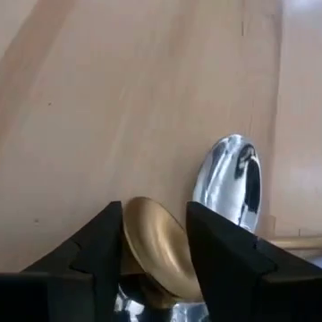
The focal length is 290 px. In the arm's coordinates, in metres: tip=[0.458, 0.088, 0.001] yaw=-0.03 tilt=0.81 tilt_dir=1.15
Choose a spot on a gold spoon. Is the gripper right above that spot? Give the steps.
Gold spoon: pixel (155, 242)
Spot straight below the gripper: (159, 211)
Gap right in the image ~ -0.009 m
Gap up in the image ~ -0.012 m
Image right, in the arm's axes = (cos(yaw), sin(yaw)) = (cos(-0.03), sin(-0.03)) = (1.000, -0.030)
Image up, in the arm's axes = (-sin(yaw), cos(yaw)) = (0.030, 1.000)
Move = gap right * image right + gap up * image up = -0.009 * (1.000, -0.030) + (-0.012) * (0.030, 1.000) = (-0.009, -0.012) m
Goal = tip + move = (0.458, 0.088) + (-0.009, -0.012) = (0.449, 0.076) m
Distance to move = sqrt((-0.009)**2 + (-0.012)**2) = 0.015 m
Lined up (within 0.02 m)? 0.015 < 0.02, so yes
